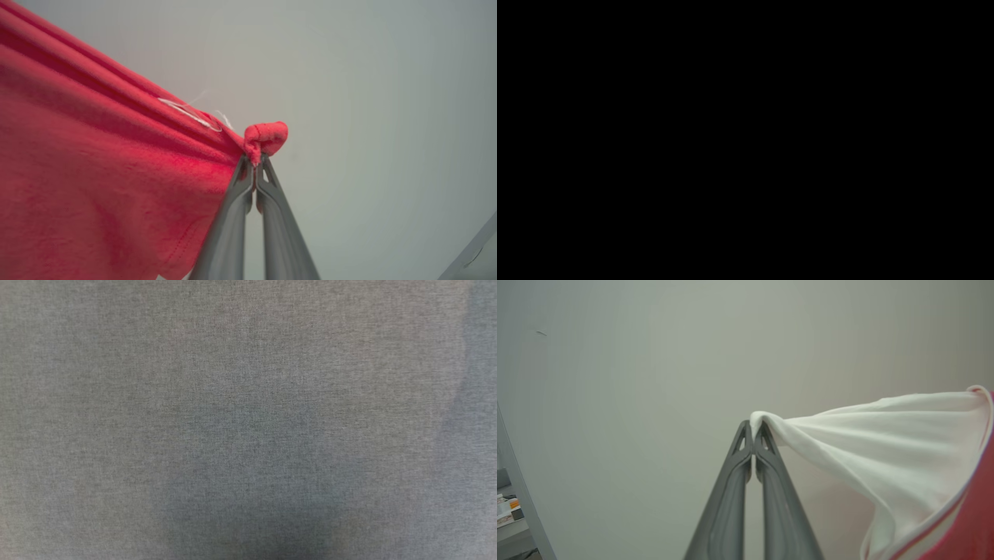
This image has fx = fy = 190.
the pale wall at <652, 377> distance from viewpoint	15.1 inches
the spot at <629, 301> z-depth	14.8 inches
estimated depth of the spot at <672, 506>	16.8 inches
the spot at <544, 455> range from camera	15.4 inches
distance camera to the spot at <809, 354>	15.4 inches
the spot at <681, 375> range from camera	15.1 inches
